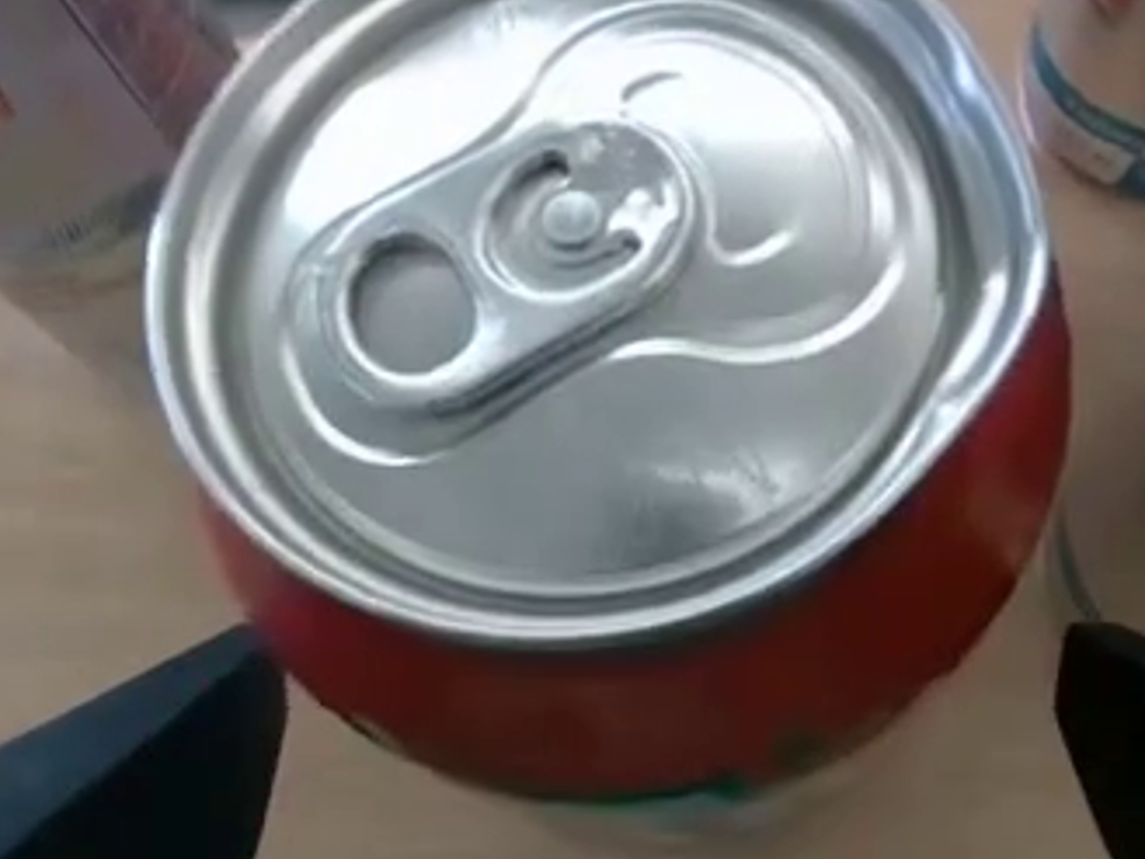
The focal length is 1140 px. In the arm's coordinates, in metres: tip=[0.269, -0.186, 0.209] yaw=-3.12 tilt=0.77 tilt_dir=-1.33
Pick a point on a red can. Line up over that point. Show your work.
Red can: at (617, 363)
Going straight down, the gripper lands at: (703, 691)
Offset right in the image: about 0.000 m
Offset up in the image: about 0.014 m
Image right, in the arm's axes = (cos(yaw), sin(yaw)) = (cos(-3.12), sin(-3.12)) = (-1.000, -0.022)
Image up, in the arm's axes = (-sin(yaw), cos(yaw)) = (0.022, -1.000)
Move = offset right * image right + offset up * image up = 0.000 * (-1.000, -0.022) + 0.014 * (0.022, -1.000) = (0.000, -0.014) m
Target = tip + move = (0.269, -0.186) + (0.000, -0.014) = (0.269, -0.200) m
Distance to move = sqrt(0.000^2 + (-0.014)^2) = 0.014 m
Lined up already (within 0.02 m)? 0.014 < 0.02, so yes
